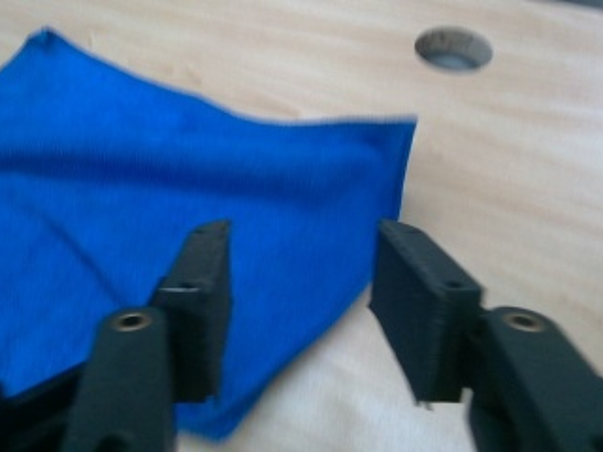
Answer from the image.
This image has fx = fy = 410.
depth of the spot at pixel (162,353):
0.059 metres.
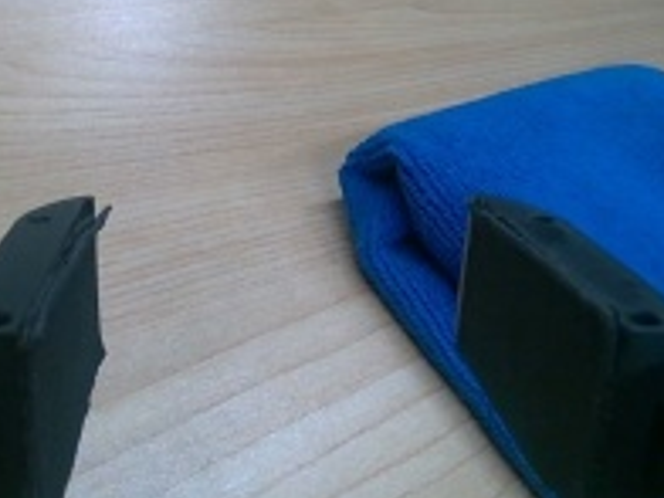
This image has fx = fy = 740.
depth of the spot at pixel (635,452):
0.079 metres.
